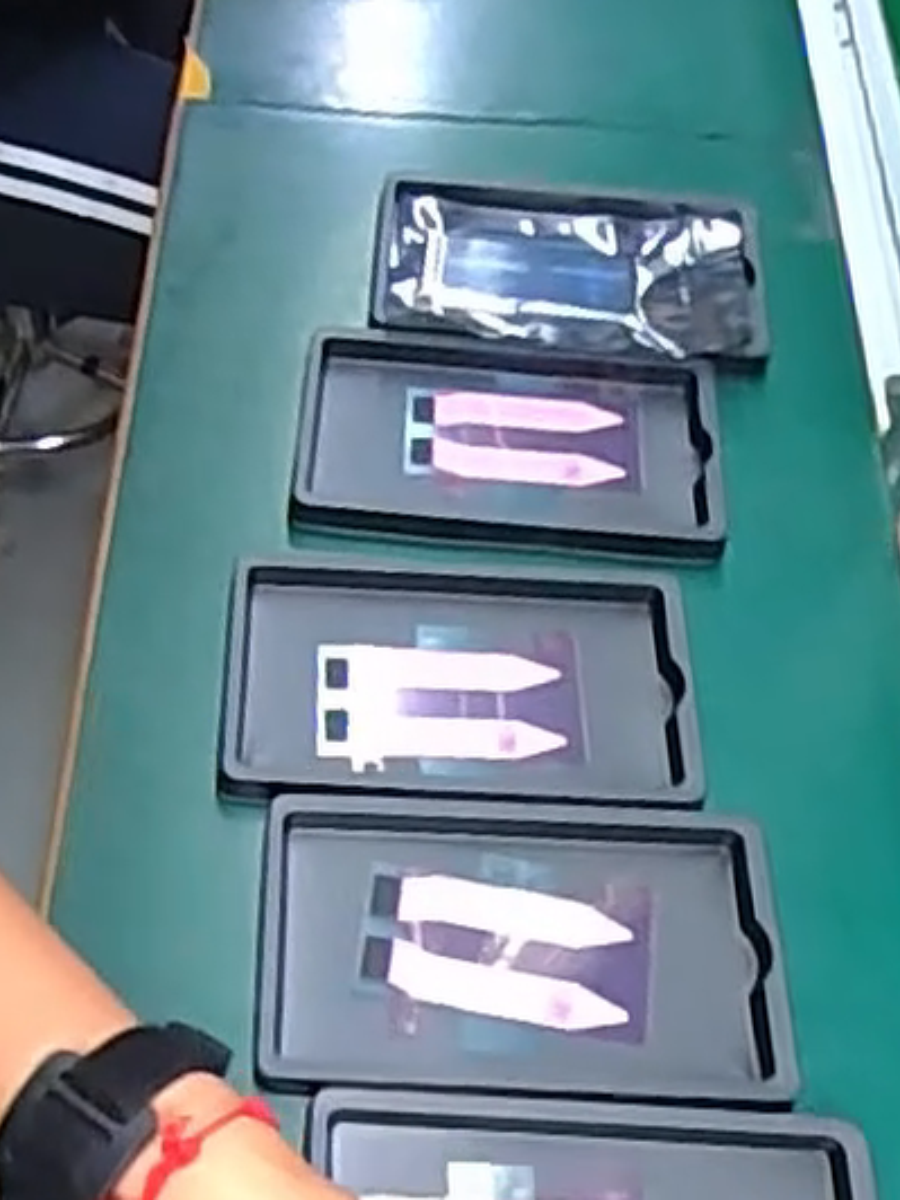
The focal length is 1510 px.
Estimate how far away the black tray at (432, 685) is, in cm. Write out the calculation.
Opposite edges: (225, 682), (692, 688)
Actual size ≈ 16.4 cm
Apparent size = sqrt((692 - 225)^2 + (688 - 682)^2) = 467 px
Distance from the camera = focal length * actual size / apparent size = 1510 * 16.4 / 467 = 53.0 cm
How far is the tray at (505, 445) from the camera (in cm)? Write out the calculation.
Opposite edges: (298, 428), (721, 470)
Actual size ≈ 16.5 cm
Apparent size = sqrt((721 - 298)^2 + (470 - 428)^2) = 425 px
Distance from the camera = focal length * actual size / apparent size = 1510 * 16.5 / 425 = 58.6 cm
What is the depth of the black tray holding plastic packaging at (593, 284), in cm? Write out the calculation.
Opposite edges: (373, 260), (763, 292)
Actual size ≈ 16.4 cm
Apparent size = sqrt((763 - 373)^2 + (292 - 260)^2) = 391 px
Distance from the camera = focal length * actual size / apparent size = 1510 * 16.4 / 391 = 63.3 cm
